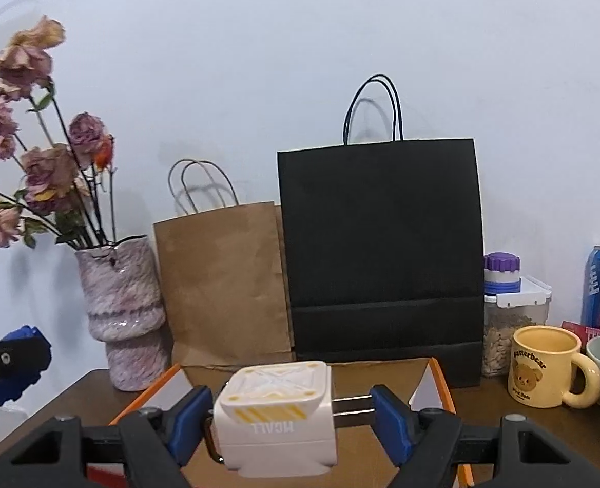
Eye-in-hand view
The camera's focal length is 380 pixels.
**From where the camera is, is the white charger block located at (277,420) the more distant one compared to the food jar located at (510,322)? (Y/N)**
N.

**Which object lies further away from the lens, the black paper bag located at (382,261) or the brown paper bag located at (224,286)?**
The brown paper bag.

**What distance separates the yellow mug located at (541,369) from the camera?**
36.6 cm.

